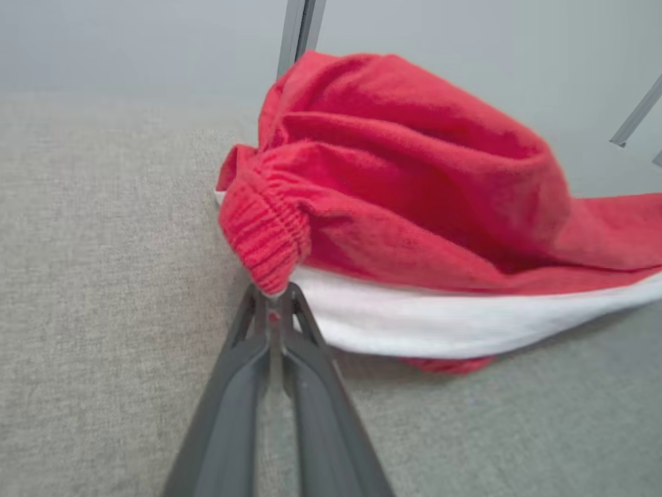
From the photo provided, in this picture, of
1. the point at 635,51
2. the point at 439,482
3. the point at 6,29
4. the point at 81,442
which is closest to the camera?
the point at 81,442

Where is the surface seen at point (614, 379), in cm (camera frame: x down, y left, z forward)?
(6.1, -13.2, 17.4)

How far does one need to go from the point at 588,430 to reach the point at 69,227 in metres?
0.240

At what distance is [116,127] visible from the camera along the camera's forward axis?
22.9cm

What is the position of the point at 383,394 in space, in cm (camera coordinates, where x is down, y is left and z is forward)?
(5.5, -2.0, 13.2)

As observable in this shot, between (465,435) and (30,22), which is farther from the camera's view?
(30,22)

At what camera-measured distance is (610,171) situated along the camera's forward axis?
430mm

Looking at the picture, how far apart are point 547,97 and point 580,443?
978 millimetres

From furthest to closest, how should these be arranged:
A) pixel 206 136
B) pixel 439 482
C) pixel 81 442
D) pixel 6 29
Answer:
pixel 6 29, pixel 206 136, pixel 439 482, pixel 81 442

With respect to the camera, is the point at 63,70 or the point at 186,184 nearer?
the point at 186,184

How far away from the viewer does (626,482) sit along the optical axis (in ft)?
0.462

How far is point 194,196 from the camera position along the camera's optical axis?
0.613 feet

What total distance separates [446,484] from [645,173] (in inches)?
19.73

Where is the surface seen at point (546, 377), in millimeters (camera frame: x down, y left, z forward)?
(56, -93, 161)

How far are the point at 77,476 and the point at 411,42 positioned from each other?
791 mm

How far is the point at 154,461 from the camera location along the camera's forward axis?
0.095 m

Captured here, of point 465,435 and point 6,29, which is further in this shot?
point 6,29

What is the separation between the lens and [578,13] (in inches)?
30.85

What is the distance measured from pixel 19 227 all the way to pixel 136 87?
1.621 ft

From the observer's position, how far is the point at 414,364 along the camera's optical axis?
0.468 feet

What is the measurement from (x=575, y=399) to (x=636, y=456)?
31 mm

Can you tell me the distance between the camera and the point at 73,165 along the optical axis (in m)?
0.184

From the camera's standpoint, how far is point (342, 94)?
12.7 centimetres
